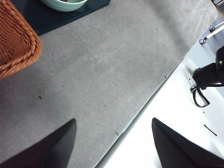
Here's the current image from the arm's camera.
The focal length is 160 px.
Of the spot at (x=43, y=60) and the desk at (x=104, y=70), the more remote from the camera is the desk at (x=104, y=70).
Relative to the camera, the spot at (x=153, y=134) sits at a depth of 12 centimeters.
In this image, the depth of the spot at (x=123, y=135) is roughly 33 centimeters.
